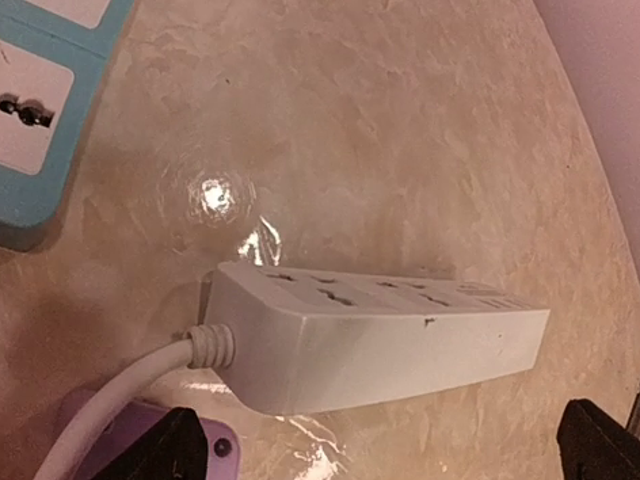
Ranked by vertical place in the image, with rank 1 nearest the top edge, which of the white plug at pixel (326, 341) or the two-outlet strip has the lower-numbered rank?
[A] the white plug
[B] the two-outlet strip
B
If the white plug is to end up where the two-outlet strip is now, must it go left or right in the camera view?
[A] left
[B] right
A
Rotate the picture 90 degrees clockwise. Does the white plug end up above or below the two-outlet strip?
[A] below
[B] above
A
